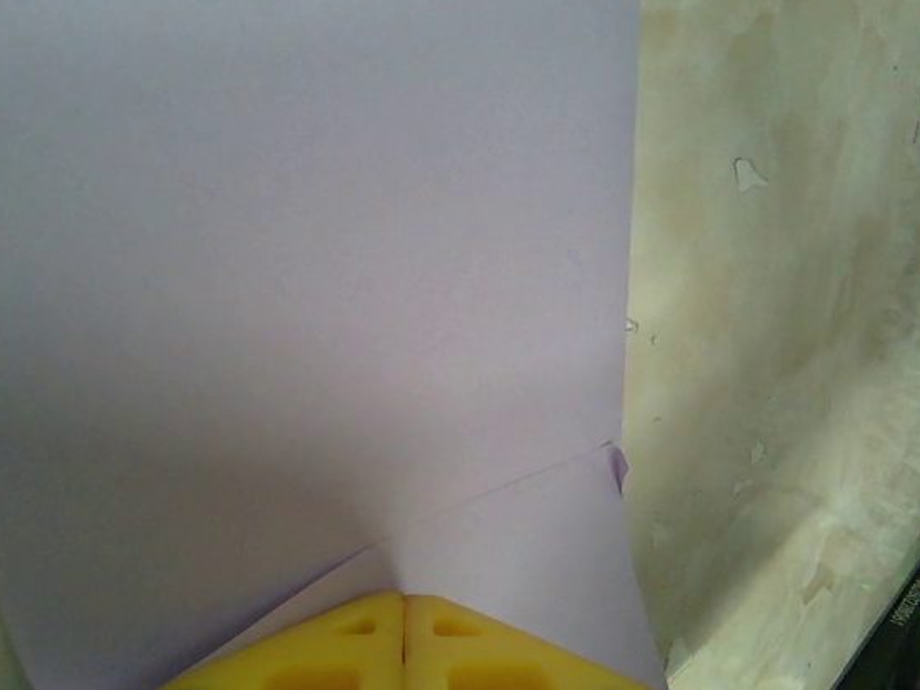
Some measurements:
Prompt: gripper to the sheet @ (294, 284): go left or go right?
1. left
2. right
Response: 1. left

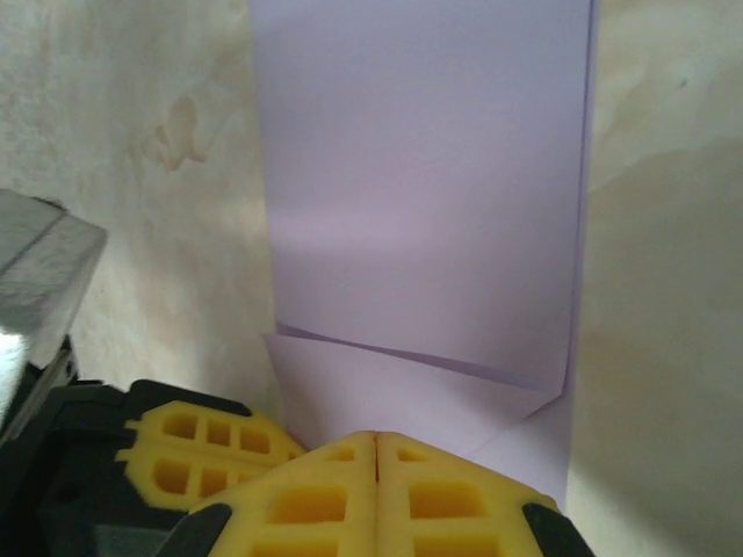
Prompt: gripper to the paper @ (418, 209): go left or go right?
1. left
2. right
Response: 2. right

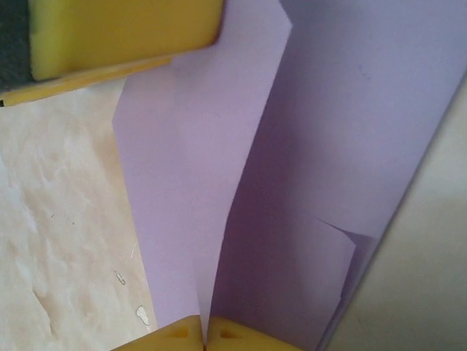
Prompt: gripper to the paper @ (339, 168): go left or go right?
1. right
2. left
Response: 1. right

